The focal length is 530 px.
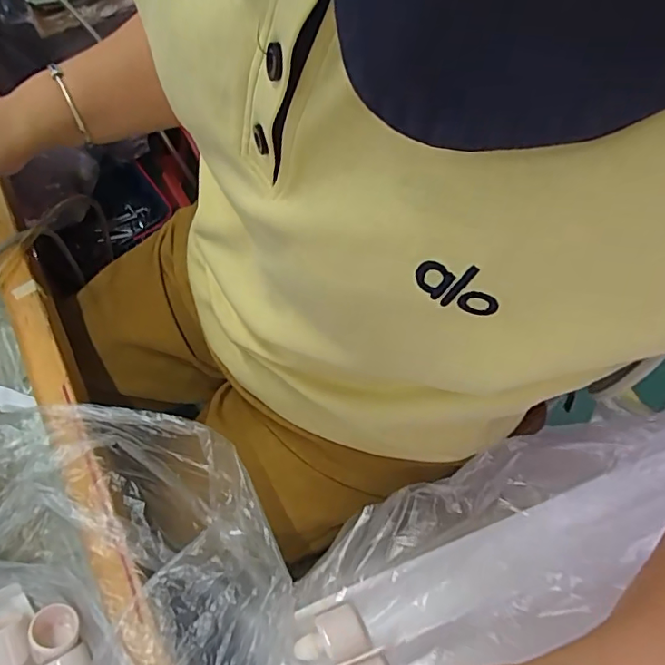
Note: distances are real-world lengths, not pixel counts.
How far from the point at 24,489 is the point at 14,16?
822 millimetres

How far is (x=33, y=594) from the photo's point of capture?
33.4cm

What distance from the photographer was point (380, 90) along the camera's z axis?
15.9 centimetres

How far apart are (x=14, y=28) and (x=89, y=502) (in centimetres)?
83.7

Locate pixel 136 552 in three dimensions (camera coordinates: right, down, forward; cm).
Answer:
(-13.0, 14.4, 33.1)

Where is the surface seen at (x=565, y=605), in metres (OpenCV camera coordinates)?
(0.151, 0.182, 0.378)

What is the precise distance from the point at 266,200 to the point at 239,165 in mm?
23

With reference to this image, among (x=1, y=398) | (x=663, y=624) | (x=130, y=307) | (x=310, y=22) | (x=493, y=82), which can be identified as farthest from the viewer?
(x=130, y=307)

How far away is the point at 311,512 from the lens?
46.5cm

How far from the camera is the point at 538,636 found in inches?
14.50

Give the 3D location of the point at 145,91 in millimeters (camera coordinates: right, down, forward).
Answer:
(-154, -196, 418)

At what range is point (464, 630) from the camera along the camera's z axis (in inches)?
14.62

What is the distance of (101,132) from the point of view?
393mm

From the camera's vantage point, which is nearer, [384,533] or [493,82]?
[493,82]

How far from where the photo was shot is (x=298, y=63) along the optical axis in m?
0.18

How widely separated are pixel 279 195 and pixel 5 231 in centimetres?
30.6

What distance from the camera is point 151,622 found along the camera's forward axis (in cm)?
32.4

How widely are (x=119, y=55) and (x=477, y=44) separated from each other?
0.35 m

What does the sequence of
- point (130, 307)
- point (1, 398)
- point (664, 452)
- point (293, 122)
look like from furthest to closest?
point (130, 307)
point (664, 452)
point (1, 398)
point (293, 122)

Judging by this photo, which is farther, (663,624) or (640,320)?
(663,624)

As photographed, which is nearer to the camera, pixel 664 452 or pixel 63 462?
pixel 63 462

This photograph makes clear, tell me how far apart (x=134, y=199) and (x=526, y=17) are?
117.7 cm

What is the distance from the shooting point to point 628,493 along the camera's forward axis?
417mm
